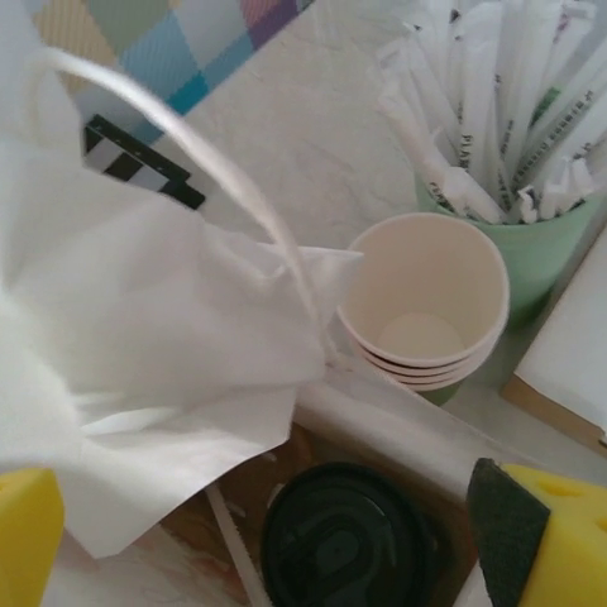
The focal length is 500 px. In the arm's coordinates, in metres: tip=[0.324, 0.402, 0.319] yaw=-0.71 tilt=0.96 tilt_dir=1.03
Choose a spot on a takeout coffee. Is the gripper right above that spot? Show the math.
Takeout coffee: at (347, 545)
Spot straight below the gripper: (356, 538)
Error right in the picture ≈ -0.005 m
Error up in the picture ≈ -0.004 m
Picture right, in the arm's axes = (cos(yaw), sin(yaw)) = (cos(-0.71), sin(-0.71)) = (0.758, -0.652)
Picture up, in the arm's axes = (-sin(yaw), cos(yaw)) = (0.652, 0.758)
Move = error right × picture right + error up × picture up = -0.005 × (0.758, -0.652) + (-0.004) × (0.652, 0.758) = (-0.006, 0.000) m
Goal = tip + move = (0.324, 0.402) + (-0.006, 0.000) = (0.318, 0.402) m
Length of the move = √((-0.006)² + 0.000²) = 0.006 m
Lined up (within 0.02 m)? 0.006 < 0.02, so yes
